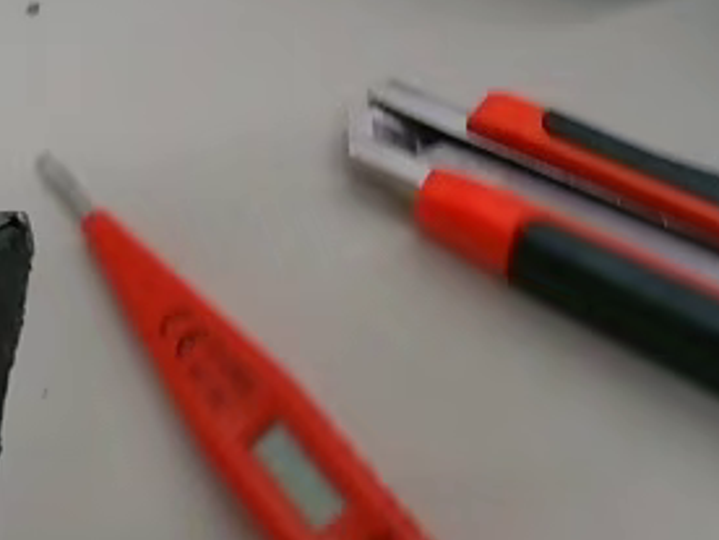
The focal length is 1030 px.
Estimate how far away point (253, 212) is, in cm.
19.7
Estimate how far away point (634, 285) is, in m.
0.170
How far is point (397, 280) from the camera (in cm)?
19.2
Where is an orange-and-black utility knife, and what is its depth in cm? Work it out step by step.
Position in the image: (610, 230)
Endpoints: (555, 307), (616, 138)
Size in the image = sqrt((616 - 555)**2 + (307 - 138)**2) = 180 px
Actual size ~ 3.2 cm
Depth = focal length * actual size / size in the image = 1030 * 3.2 / 180 = 18.3 cm
